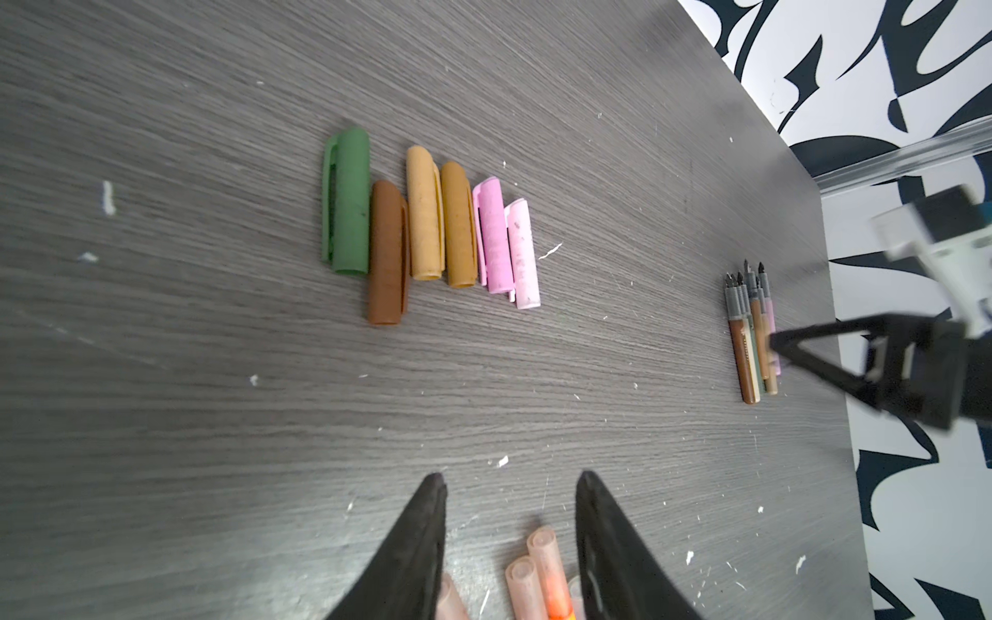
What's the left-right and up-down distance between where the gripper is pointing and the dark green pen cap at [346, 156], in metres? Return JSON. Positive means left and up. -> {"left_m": 0.066, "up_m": 0.072}
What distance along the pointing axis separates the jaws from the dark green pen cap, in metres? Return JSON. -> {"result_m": 0.092}
